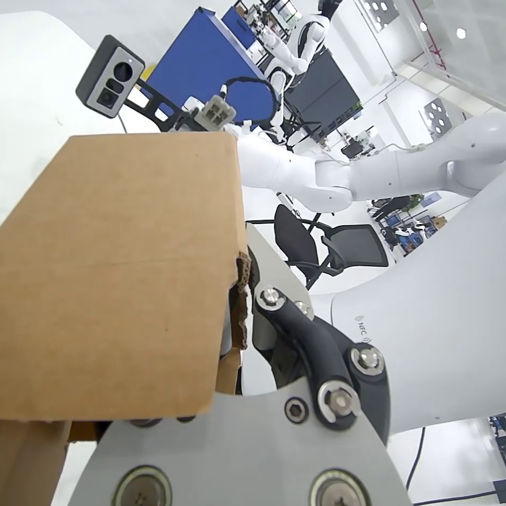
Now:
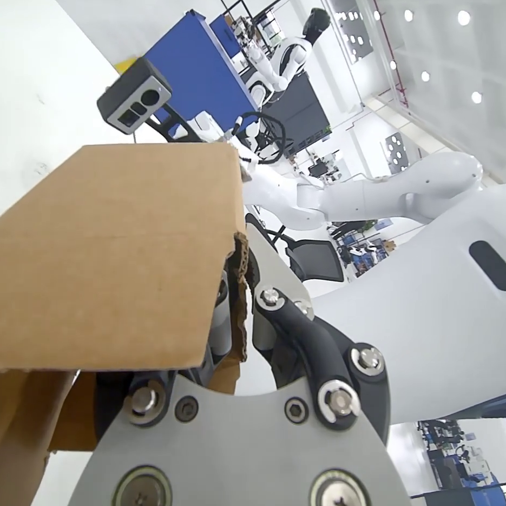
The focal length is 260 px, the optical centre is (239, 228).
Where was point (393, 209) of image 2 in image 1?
[432, 181]
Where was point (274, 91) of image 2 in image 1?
[295, 74]
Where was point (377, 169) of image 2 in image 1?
[417, 140]
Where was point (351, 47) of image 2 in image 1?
[374, 15]
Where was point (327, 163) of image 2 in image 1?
[361, 141]
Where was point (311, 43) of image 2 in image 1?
[329, 17]
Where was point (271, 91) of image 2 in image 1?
[292, 75]
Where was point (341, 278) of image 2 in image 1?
[385, 263]
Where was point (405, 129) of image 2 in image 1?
[445, 94]
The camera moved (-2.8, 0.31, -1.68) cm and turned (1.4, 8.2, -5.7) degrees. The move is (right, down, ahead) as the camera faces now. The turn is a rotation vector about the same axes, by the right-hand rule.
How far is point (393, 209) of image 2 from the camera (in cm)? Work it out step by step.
Same point in image 1: (432, 181)
Lens distortion: too large to triangulate
Depth by eye ≈ 49.7 cm
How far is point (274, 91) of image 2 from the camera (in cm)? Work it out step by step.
Same point in image 1: (295, 74)
Lens distortion: small
With the camera's turn undone = (295, 74) rotated by (-1.4, -8.2, 5.7) degrees = (271, 90)
Parallax in x = 271 − 274 = -3 px, too small to triangulate
Depth by eye ≈ 220.6 cm
